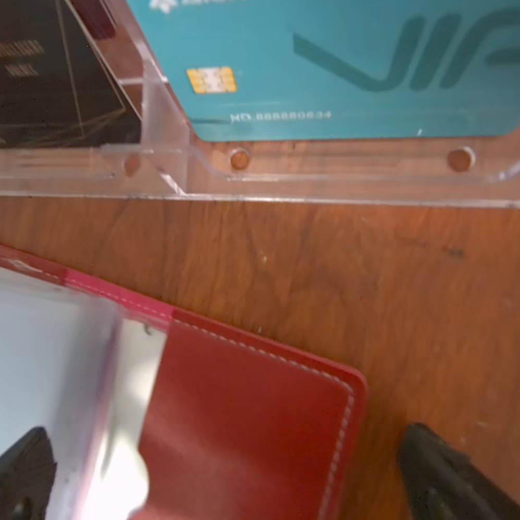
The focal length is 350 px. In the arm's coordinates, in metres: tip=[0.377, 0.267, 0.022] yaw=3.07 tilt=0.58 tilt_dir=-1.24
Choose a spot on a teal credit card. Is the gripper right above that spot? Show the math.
Teal credit card: pixel (306, 38)
Spot straight below the gripper: (232, 427)
Error right in the image ~ 0.023 m
Error up in the image ~ 0.086 m
Image right, in the arm's axes = (cos(yaw), sin(yaw)) = (cos(3.07), sin(3.07)) = (-0.997, 0.072)
Image up, in the arm's axes = (-sin(yaw), cos(yaw)) = (-0.072, -0.997)
Move = error right * image right + error up * image up = 0.023 * (-0.997, 0.072) + 0.086 * (-0.072, -0.997) = (-0.029, -0.084) m
Goal = tip + move = (0.377, 0.267) + (-0.029, -0.084) = (0.348, 0.183) m
Length of the move = sqrt((-0.029)**2 + (-0.084)**2) = 0.089 m
Lined up (within 0.02 m)? 0.089 >= 0.02, so no
